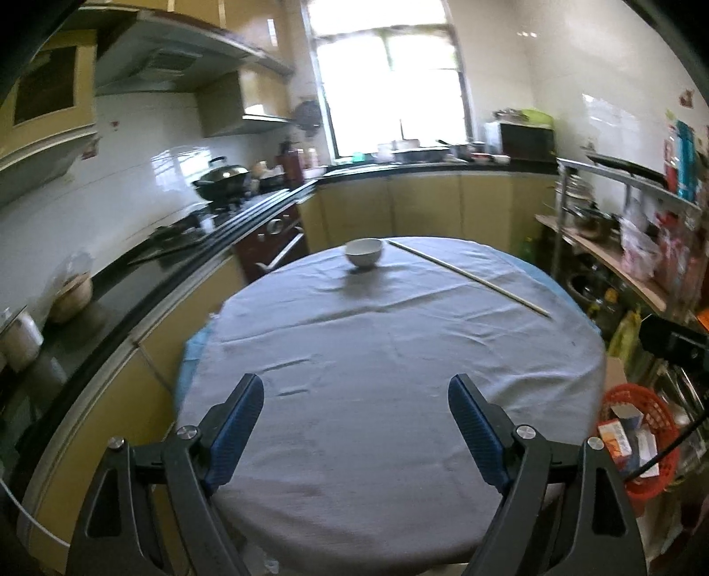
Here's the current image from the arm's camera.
Prompt: Do you have the long thin stick in sight?
Response: Yes

Prompt: The point at (236, 129) from the white bowl @ (364, 252), distance? Round it.
Response: 133 cm

